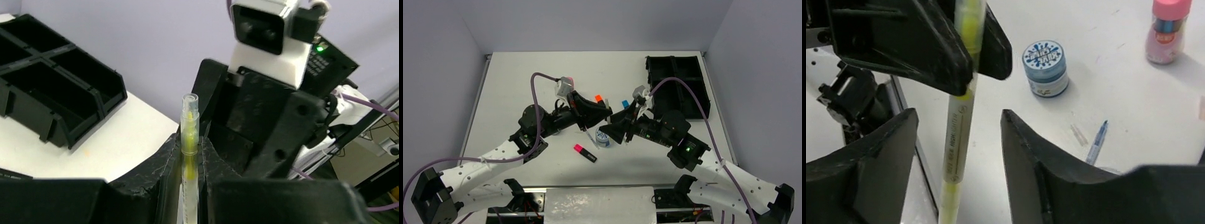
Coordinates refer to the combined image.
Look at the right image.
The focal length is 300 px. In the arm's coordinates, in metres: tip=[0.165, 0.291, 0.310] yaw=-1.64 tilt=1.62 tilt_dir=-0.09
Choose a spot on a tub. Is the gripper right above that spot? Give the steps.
Tub: pixel (1046, 69)
Spot straight below the gripper: (957, 115)
Error right in the image ≈ 0.047 m
Error up in the image ≈ 0.218 m
Image right, in the arm's axes = (cos(yaw), sin(yaw)) = (cos(-1.64), sin(-1.64)) = (-0.069, -0.998)
Image up, in the arm's axes = (-sin(yaw), cos(yaw)) = (0.998, -0.069)
Move = error right * image right + error up * image up = 0.047 * (-0.069, -0.998) + 0.218 * (0.998, -0.069) = (0.214, -0.062) m
Target = tip + move = (0.165, 0.291) + (0.214, -0.062) = (0.379, 0.229) m
Distance to move = sqrt(0.214^2 + (-0.062)^2) = 0.223 m
Lined up (within 0.02 m)? 0.223 >= 0.02, so no
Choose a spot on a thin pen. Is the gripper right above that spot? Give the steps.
Thin pen: pixel (1096, 142)
Spot straight below the gripper: (957, 115)
Error right in the image ≈ 0.089 m
Error up in the image ≈ 0.125 m, ignoring height (the point only appears below the landing spot because of the viewpoint)
Image right, in the arm's axes = (cos(yaw), sin(yaw)) = (cos(-1.64), sin(-1.64)) = (-0.069, -0.998)
Image up, in the arm's axes = (-sin(yaw), cos(yaw)) = (0.998, -0.069)
Move = error right * image right + error up * image up = 0.089 * (-0.069, -0.998) + 0.125 * (0.998, -0.069) = (0.119, -0.097) m
Target = tip + move = (0.165, 0.291) + (0.119, -0.097) = (0.284, 0.194) m
Distance to move = sqrt(0.119^2 + (-0.097)^2) = 0.154 m
Lined up (within 0.02 m)? 0.154 >= 0.02, so no
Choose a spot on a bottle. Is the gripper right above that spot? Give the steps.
Bottle: pixel (1166, 24)
Spot straight below the gripper: (957, 115)
Error right in the image ≈ 0.211 m
Error up in the image ≈ 0.232 m
Image right, in the arm's axes = (cos(yaw), sin(yaw)) = (cos(-1.64), sin(-1.64)) = (-0.069, -0.998)
Image up, in the arm's axes = (-sin(yaw), cos(yaw)) = (0.998, -0.069)
Move = error right * image right + error up * image up = 0.211 * (-0.069, -0.998) + 0.232 * (0.998, -0.069) = (0.217, -0.227) m
Target = tip + move = (0.165, 0.291) + (0.217, -0.227) = (0.382, 0.064) m
Distance to move = sqrt(0.217^2 + (-0.227)^2) = 0.314 m
Lined up (within 0.02 m)? 0.314 >= 0.02, so no
